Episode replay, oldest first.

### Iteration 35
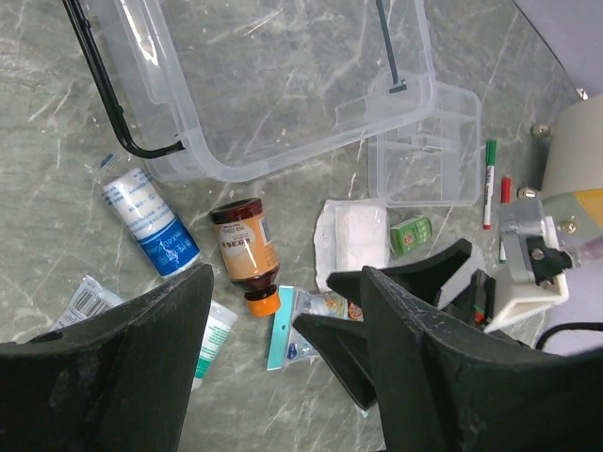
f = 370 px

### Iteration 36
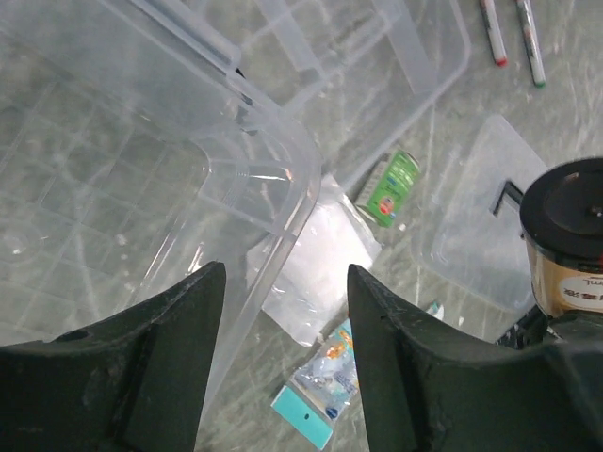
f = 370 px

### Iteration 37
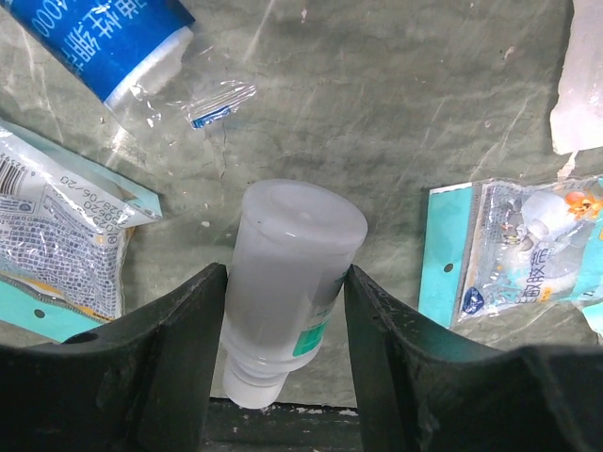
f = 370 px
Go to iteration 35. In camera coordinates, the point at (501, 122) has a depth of 23.6 inches.
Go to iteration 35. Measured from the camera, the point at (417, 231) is 17.8 inches away.
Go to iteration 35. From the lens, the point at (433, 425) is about 2.8 inches away.
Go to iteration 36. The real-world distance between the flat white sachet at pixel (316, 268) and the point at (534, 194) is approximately 7.0 inches.
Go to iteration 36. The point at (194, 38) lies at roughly 8.9 inches from the camera.
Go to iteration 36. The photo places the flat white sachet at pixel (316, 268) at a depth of 11.4 inches.
